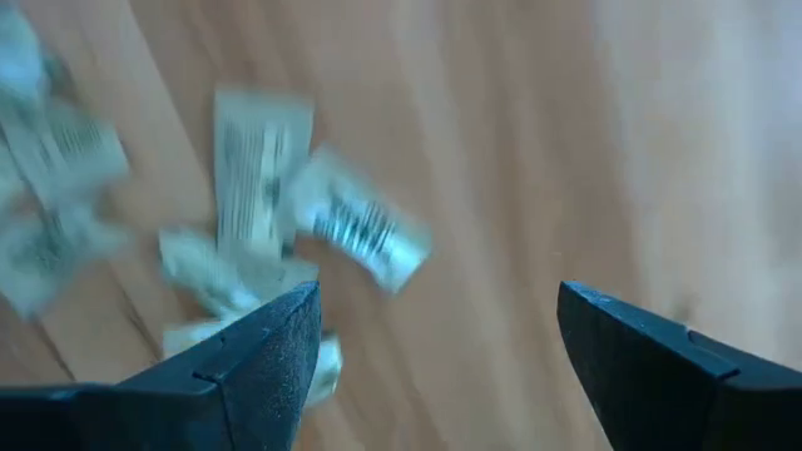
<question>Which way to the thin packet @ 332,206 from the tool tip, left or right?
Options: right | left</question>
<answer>left</answer>
